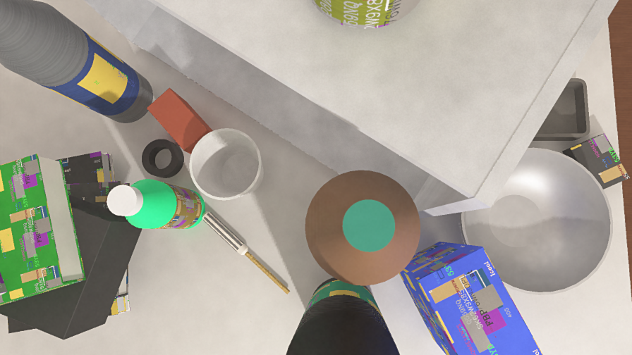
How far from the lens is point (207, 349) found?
0.532m

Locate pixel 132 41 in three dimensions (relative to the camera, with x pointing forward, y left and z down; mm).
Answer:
(585, 265, -197)

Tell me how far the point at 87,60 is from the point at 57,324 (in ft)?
0.913

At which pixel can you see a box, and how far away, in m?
(466,302), 0.361 m

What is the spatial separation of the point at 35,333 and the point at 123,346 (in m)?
0.125

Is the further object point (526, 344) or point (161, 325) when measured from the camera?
point (161, 325)

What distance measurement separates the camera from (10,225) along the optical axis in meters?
0.399

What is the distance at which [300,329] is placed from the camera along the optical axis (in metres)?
0.303

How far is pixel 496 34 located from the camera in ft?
0.851

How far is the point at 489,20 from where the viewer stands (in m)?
0.261

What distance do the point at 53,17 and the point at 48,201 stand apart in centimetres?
18.0

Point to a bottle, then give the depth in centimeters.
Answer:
(156, 205), 42.8 centimeters

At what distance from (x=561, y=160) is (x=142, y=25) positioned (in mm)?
588

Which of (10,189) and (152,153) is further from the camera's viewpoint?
(152,153)

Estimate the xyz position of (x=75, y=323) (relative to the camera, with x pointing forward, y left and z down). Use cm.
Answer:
(42.8, 25.4, 15.4)

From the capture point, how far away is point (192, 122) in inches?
20.14

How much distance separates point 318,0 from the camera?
25.1 centimetres

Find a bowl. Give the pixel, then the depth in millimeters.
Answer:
(544,225), 521 millimeters

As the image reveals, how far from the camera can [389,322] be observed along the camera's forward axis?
522 mm
